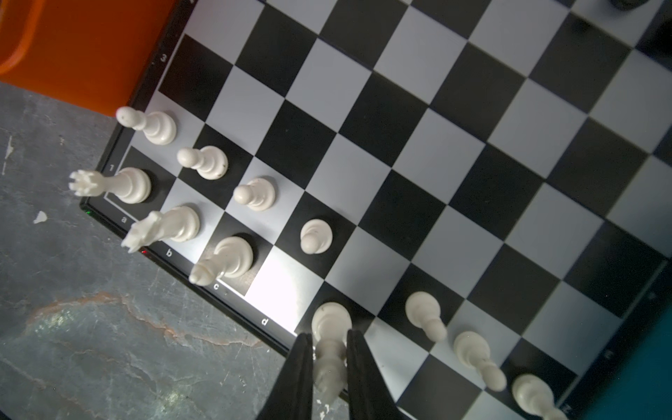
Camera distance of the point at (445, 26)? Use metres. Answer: Depth: 0.111 m.
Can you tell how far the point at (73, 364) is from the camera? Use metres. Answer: About 0.160 m from the camera.
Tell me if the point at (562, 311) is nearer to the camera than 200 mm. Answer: Yes
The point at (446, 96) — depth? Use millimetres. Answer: It's 112 mm away.
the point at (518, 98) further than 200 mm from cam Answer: No
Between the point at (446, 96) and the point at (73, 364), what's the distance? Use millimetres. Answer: It comes to 278 mm.
